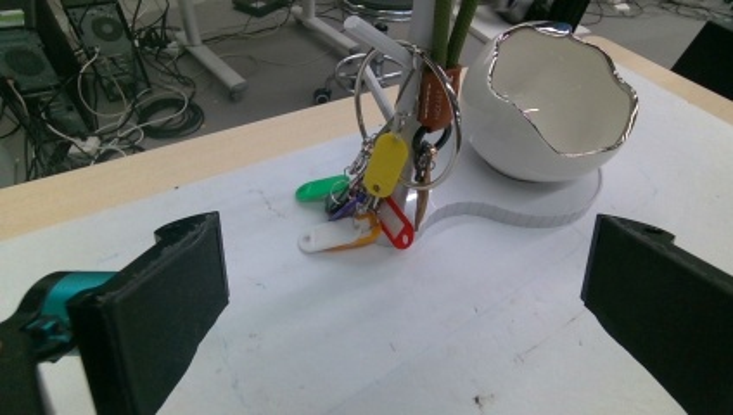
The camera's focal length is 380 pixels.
### If I'm looking through this camera, how far away is the bowl near x=554, y=104?
34.2 cm.

### Checking: how far is the point at x=268, y=54 from my camera right now?
172.9 cm.

### Tell me the depth offset from the keys near x=372, y=203 to the point at x=187, y=45.
133.3 cm.

### Let me know the depth of the point at x=25, y=71.
107.3 cm.

### What distance separates the point at x=592, y=331 from the camera?
25.5 cm.

### Calculate the distance from the bowl near x=554, y=104 to the keys near x=372, y=203.
20.6 cm.

